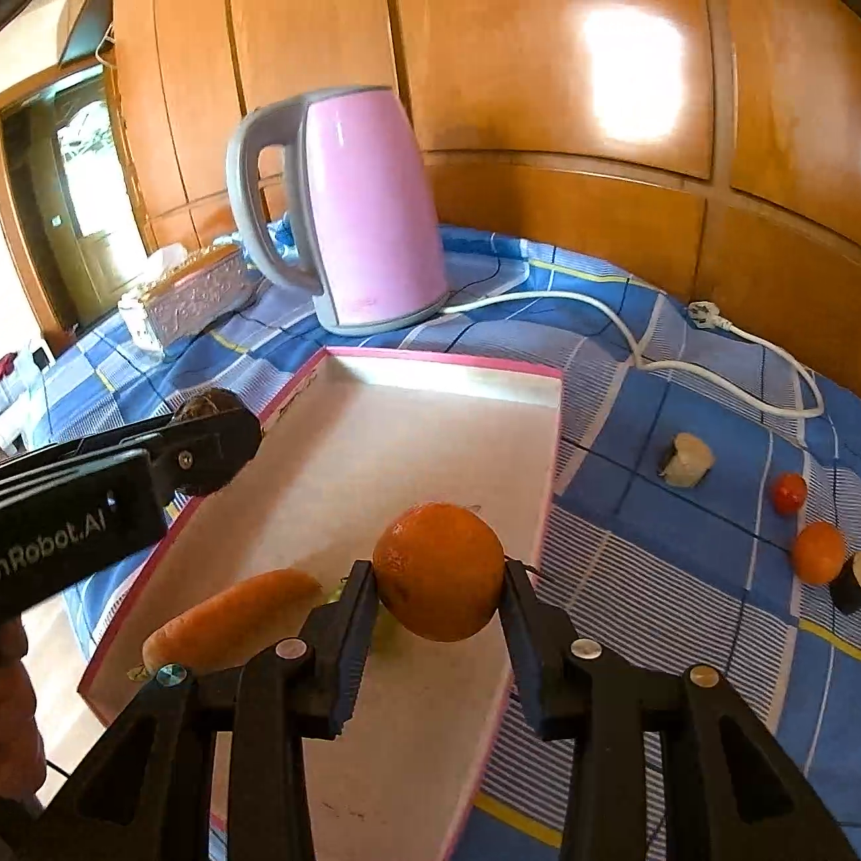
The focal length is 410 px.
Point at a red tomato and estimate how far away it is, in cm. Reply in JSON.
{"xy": [785, 503], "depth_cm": 19.2}
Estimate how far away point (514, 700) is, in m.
0.15
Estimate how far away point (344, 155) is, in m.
0.25
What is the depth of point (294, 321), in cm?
42.2
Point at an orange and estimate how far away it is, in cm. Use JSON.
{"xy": [436, 560], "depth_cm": 10.1}
